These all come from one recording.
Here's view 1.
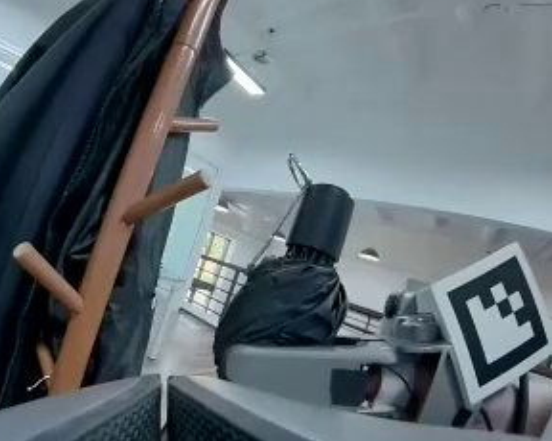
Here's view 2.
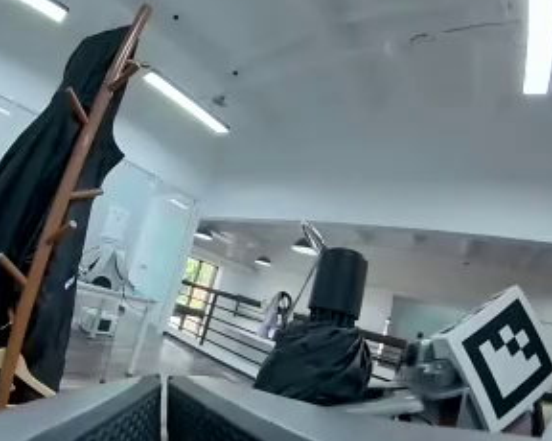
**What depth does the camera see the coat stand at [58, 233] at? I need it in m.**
0.460 m

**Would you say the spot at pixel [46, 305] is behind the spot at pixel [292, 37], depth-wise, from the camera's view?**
No

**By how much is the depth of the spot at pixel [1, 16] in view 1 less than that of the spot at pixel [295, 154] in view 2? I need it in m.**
2.907 m

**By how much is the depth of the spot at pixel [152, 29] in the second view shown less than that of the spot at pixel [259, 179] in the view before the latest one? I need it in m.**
1.622 m

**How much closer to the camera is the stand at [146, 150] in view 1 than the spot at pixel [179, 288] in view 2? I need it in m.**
4.367 m

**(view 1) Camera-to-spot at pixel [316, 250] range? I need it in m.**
0.218 m

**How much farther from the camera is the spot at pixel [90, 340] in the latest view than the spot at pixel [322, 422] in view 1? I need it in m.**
2.601 m

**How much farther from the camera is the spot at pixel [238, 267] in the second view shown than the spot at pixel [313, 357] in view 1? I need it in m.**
5.121 m

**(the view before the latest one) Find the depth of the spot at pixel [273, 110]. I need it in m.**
4.669 m

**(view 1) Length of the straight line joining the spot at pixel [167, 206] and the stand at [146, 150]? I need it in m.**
0.072 m

